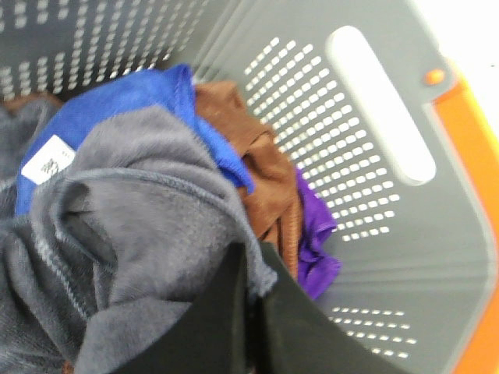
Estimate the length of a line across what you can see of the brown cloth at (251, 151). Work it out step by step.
True size ≈ 14.7 cm
Edge pixels: (218, 82), (298, 249)
Size in the image = √((298 − 218)² + (249 − 82)²) = 185 px
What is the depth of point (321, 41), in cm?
26.4
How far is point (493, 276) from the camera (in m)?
0.220
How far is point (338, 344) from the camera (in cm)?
6.7
